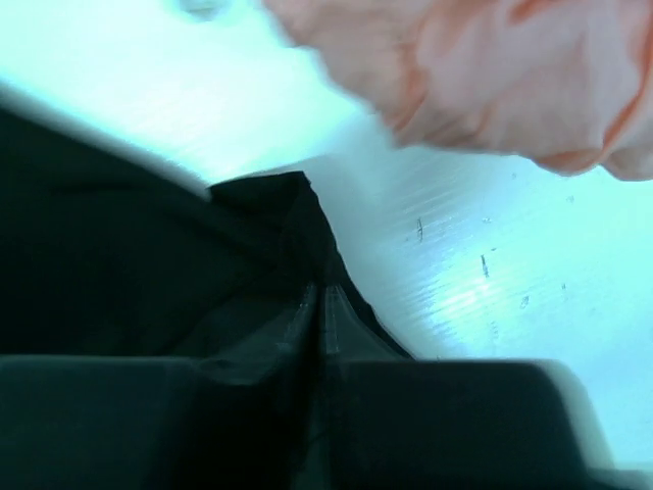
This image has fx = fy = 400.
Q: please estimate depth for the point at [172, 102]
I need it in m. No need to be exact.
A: About 0.16 meters from the camera.
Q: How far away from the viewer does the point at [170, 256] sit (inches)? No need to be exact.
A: Looks like 7 inches.
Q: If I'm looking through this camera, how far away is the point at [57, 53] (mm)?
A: The depth is 154 millimeters.
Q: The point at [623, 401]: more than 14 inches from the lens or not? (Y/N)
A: N
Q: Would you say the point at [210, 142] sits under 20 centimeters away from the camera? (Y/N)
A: Y
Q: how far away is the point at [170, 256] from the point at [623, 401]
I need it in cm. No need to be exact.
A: Around 25 centimeters.
